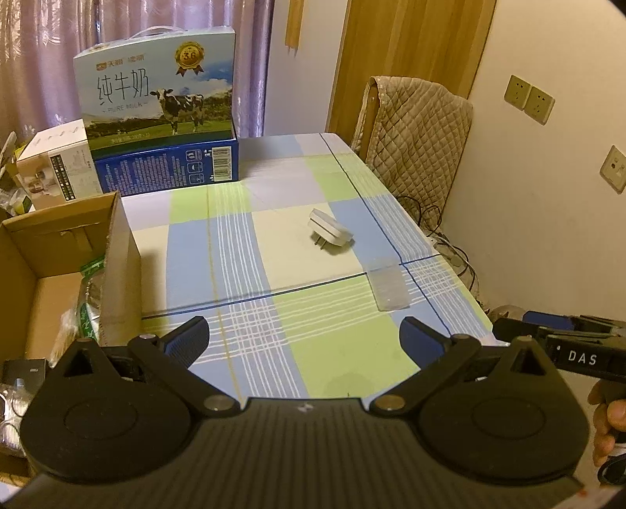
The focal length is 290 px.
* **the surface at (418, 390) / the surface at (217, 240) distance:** 42.7 cm
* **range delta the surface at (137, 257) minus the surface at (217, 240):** -7.6 cm
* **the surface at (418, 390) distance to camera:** 6.3 cm
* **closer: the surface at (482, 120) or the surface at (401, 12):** The surface at (401, 12)
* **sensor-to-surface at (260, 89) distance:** 134.8 cm
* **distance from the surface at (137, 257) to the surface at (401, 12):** 81.3 cm
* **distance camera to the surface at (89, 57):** 28.6 cm
